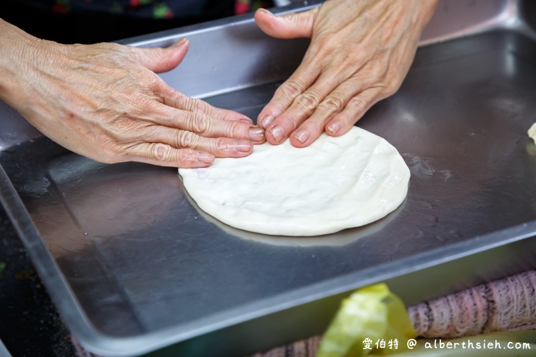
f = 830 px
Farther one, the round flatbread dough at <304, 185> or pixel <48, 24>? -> Pixel <48, 24>.
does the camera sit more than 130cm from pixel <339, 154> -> No.
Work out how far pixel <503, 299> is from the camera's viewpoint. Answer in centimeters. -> ~58.5cm.
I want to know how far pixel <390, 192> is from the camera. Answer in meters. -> ~0.635m.
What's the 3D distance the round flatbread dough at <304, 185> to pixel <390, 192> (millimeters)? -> ~67mm.
